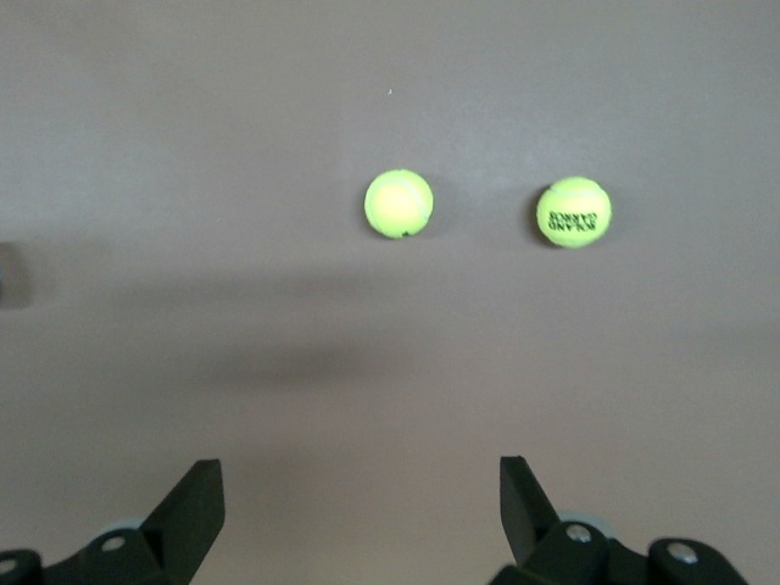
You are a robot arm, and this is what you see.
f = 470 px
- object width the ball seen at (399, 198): 65 mm
